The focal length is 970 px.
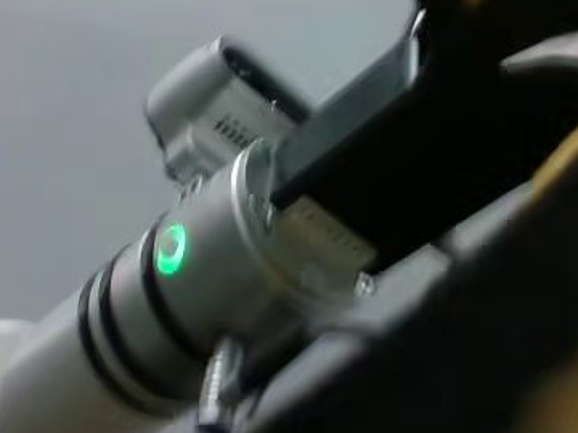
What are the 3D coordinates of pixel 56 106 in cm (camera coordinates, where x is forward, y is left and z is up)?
(67.7, 15.9, 7.5)

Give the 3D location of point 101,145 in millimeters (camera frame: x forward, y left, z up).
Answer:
(672, 128, 49)

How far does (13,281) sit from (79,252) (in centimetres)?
4.5

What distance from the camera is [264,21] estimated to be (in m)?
0.715

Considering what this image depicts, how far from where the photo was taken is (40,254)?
64.1cm

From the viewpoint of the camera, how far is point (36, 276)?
63.6 cm

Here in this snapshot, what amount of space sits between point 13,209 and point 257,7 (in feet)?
0.748

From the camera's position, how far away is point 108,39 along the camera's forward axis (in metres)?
0.698

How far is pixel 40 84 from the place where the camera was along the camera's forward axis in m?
0.681

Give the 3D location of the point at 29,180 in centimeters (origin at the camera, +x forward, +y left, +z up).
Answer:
(65.7, 17.3, 2.4)

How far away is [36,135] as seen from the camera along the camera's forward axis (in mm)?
668

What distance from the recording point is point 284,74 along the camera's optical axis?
2.315 ft

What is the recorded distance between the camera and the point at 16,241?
64.1 centimetres

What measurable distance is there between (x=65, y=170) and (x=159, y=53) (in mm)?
110

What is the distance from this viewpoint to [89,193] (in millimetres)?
659

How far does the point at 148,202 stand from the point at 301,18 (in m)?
0.180
